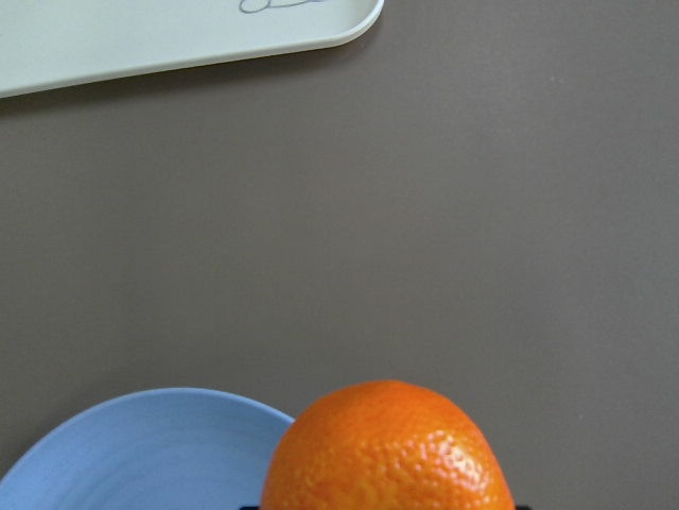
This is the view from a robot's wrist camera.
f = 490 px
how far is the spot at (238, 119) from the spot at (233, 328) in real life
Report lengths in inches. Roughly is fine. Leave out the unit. 5
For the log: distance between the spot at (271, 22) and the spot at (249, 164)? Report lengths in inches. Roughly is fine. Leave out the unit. 3
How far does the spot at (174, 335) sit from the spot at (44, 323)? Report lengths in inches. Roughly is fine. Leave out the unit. 3
